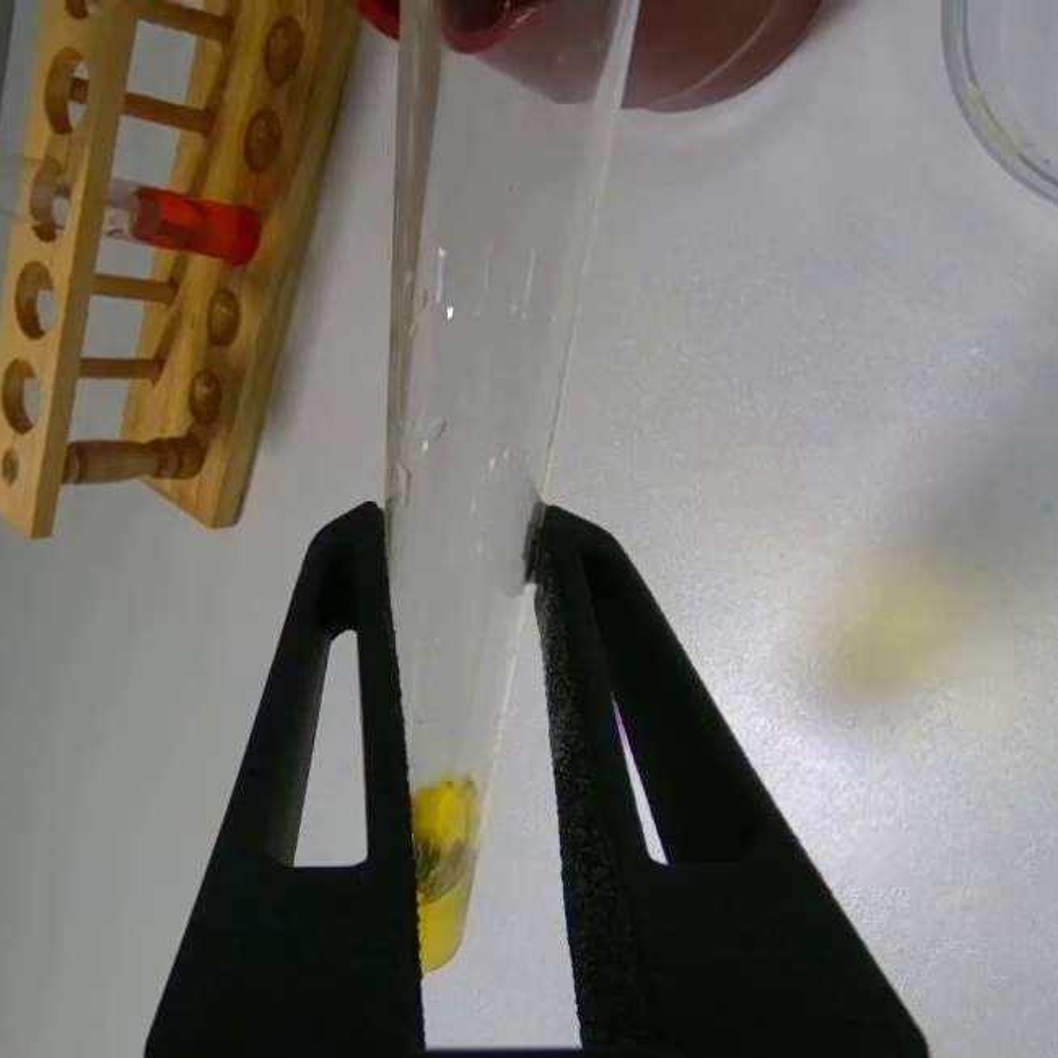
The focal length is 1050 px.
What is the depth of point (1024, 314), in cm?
21.6
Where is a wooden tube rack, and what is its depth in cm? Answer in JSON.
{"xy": [254, 119], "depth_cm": 34.7}
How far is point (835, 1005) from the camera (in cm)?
6.9
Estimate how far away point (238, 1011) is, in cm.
7.2
